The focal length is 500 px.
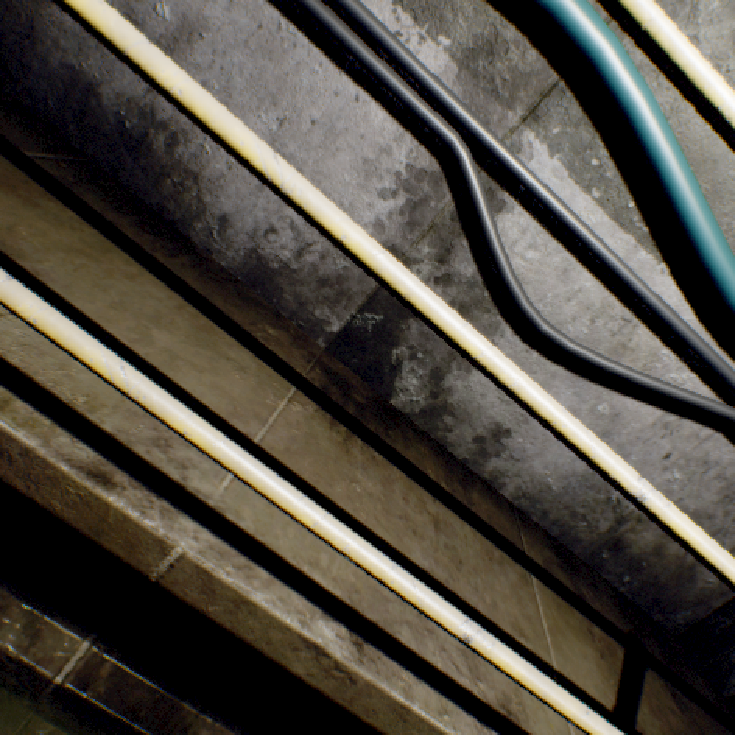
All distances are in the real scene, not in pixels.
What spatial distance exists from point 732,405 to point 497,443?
3.61 ft

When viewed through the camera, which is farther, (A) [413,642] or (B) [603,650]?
(B) [603,650]

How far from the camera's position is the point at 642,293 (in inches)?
78.2

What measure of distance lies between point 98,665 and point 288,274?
5.03ft

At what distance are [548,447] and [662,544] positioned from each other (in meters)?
0.83

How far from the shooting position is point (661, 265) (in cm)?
202

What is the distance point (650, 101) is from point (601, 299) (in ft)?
2.56

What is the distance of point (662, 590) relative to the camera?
8.45 ft

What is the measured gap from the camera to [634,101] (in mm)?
1701

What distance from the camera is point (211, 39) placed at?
6.56 ft

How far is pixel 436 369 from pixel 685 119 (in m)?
1.43

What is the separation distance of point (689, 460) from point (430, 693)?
1822mm

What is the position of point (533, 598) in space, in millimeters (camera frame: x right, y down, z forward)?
(649, 896, 1901)

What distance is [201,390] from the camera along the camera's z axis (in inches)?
59.6

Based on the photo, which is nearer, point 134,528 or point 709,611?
point 134,528

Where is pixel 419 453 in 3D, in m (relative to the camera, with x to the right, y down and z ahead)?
(0.24, 0.38, 2.20)

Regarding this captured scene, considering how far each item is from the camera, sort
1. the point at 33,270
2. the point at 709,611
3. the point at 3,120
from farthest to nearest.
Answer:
the point at 709,611
the point at 3,120
the point at 33,270

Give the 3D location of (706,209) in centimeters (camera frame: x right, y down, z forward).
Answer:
(131, -61, 180)

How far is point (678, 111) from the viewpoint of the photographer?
5.93 ft

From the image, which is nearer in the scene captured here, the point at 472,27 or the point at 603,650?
the point at 472,27

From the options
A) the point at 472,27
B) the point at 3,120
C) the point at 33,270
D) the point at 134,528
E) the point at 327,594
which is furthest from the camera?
the point at 3,120

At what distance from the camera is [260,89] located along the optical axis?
80.0 inches

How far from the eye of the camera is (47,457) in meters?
1.04
